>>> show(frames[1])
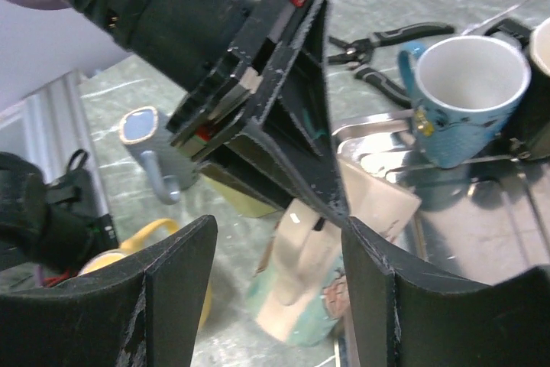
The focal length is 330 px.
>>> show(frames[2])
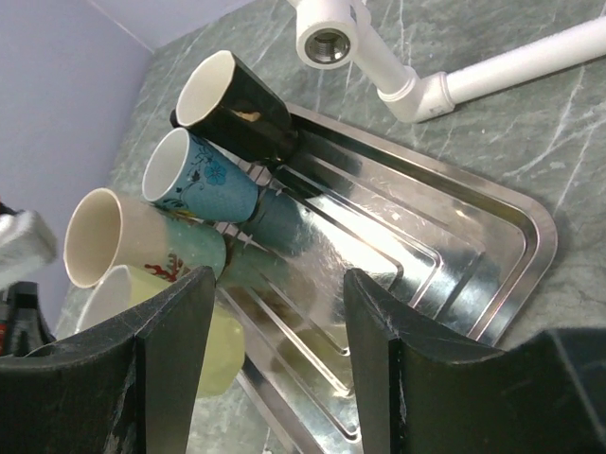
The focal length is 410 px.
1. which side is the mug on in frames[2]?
left
